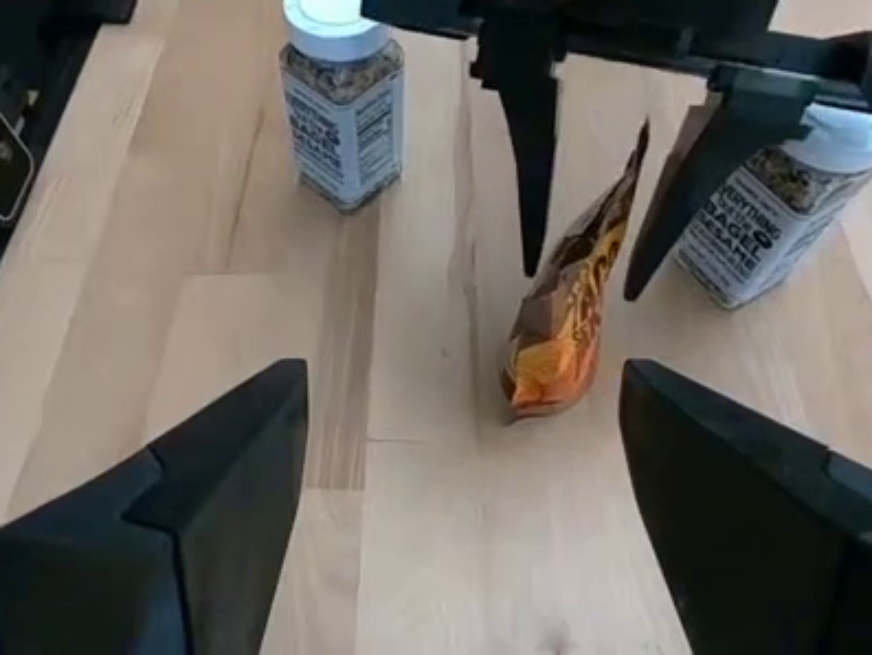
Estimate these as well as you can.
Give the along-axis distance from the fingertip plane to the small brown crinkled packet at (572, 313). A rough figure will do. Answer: around 13 centimetres
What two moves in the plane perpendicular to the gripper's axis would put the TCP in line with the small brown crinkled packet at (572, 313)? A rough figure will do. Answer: 5 centimetres to the right; 5 centimetres down
